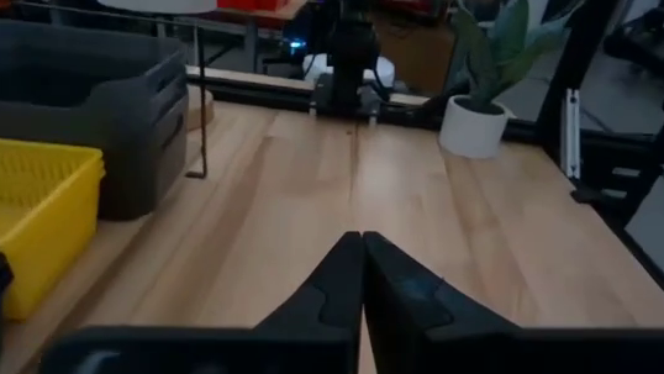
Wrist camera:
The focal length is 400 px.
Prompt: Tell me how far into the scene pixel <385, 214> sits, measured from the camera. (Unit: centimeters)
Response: 48.8 cm

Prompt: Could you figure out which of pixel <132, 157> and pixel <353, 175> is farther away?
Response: Pixel <353, 175>

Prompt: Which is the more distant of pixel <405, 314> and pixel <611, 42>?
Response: Pixel <611, 42>

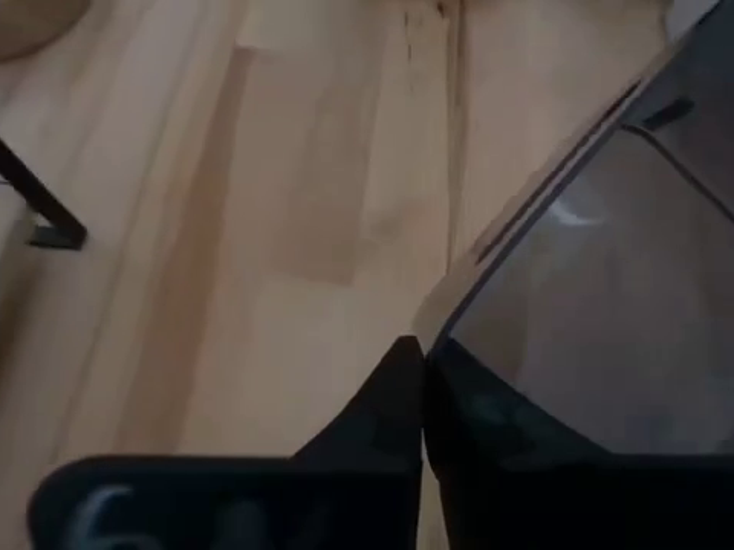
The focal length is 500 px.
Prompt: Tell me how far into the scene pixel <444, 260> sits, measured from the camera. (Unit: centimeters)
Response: 25.7 cm

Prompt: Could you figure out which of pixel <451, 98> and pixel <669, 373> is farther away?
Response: Pixel <451, 98>

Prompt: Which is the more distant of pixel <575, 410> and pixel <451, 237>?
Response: Pixel <451, 237>

